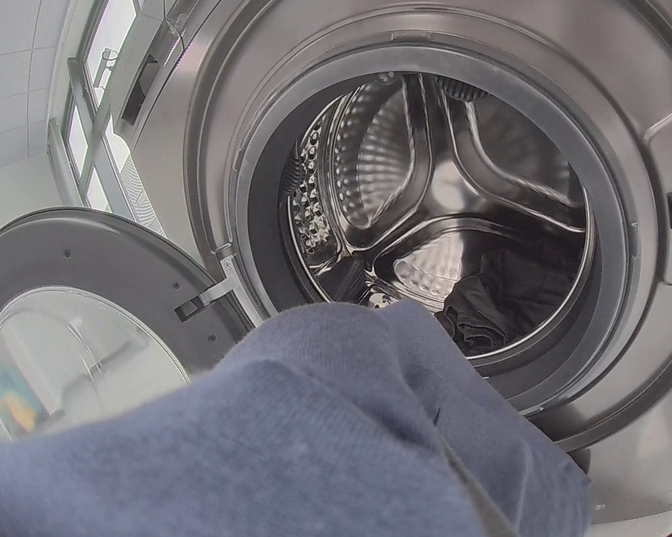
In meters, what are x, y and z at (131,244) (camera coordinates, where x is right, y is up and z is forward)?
(-0.217, 0.021, 0.265)

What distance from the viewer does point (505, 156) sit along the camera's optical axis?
0.35 metres

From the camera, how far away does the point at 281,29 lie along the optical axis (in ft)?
0.49

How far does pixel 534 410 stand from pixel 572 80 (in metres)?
0.23

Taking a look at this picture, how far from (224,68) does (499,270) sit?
14.96 inches

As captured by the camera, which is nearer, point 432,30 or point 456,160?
point 432,30

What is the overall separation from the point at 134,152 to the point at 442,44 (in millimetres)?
393

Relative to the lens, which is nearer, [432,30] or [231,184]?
[432,30]

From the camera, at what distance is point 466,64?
0.358ft

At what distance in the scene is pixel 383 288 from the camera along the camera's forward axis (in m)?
0.59

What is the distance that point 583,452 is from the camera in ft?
0.56

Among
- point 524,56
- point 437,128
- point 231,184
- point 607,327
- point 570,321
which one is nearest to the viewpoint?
point 524,56

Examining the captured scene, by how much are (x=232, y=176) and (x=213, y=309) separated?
143 millimetres

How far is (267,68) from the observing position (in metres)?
0.17

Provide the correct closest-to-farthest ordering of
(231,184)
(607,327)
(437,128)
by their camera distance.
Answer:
(607,327) → (231,184) → (437,128)

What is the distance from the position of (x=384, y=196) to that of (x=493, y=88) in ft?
1.30

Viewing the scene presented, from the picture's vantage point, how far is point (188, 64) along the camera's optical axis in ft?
0.65

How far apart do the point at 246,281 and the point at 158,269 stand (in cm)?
9.5

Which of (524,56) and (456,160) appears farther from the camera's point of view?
(456,160)

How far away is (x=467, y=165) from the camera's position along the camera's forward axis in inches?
14.84

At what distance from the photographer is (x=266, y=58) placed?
16.9 cm

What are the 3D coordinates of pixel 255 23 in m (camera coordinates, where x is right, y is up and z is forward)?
(-0.063, 0.173, 0.155)

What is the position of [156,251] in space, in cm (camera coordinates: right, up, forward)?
(-19.4, 1.5, 27.8)
